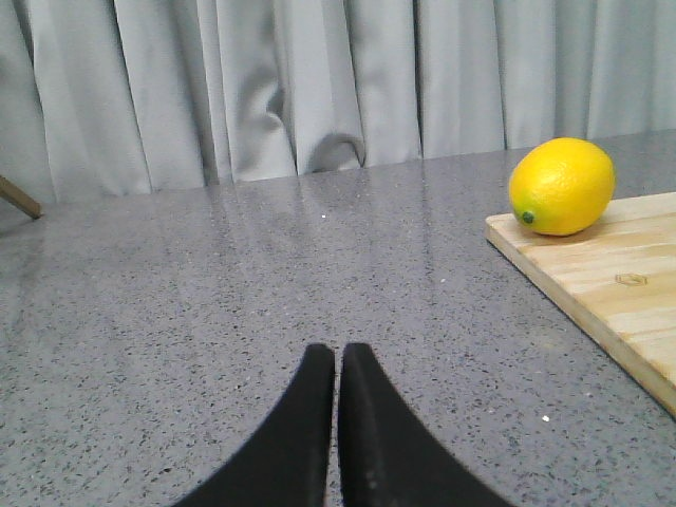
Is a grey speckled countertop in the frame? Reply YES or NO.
YES
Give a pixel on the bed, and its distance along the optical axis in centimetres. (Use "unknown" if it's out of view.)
unknown
